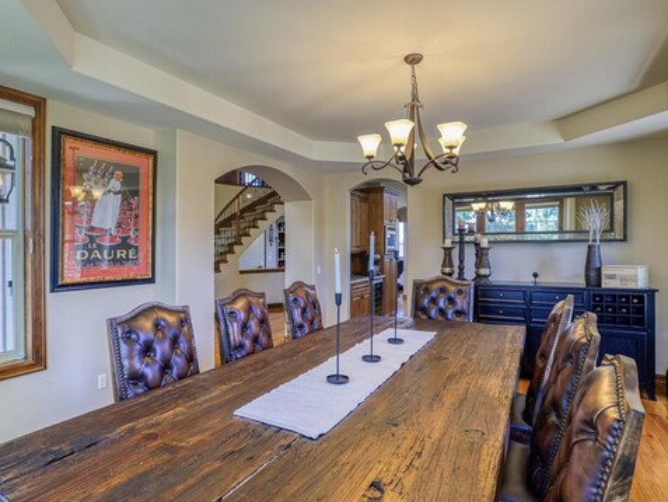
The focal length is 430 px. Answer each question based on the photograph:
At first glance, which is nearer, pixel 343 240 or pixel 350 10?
pixel 350 10

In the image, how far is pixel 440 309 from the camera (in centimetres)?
359

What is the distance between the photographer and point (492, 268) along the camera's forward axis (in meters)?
4.95

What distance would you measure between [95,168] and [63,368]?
148cm

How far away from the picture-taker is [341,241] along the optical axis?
5.85 meters

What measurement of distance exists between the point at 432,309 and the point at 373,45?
206 cm

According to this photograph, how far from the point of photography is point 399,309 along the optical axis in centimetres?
879

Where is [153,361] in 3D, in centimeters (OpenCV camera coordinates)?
(-81, 49, 185)

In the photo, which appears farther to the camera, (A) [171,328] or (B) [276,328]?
(B) [276,328]

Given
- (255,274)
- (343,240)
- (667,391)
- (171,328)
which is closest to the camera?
(171,328)

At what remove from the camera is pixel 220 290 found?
27.2 ft

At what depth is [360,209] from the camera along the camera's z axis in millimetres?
6547

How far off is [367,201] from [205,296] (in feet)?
11.7

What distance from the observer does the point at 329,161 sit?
5050 millimetres

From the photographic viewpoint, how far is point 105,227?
10.5 feet

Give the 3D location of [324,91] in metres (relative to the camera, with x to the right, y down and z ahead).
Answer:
(-0.09, -1.24, 3.38)

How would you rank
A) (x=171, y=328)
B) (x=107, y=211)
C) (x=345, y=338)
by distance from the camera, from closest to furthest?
1. (x=171, y=328)
2. (x=345, y=338)
3. (x=107, y=211)

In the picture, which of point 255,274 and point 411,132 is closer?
point 411,132

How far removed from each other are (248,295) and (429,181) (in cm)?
334

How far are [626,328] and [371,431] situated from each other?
3657mm

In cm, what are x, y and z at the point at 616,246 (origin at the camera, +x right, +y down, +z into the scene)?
(280, -4, 446)

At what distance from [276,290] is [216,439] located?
869cm

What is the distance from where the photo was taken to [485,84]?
3312 millimetres
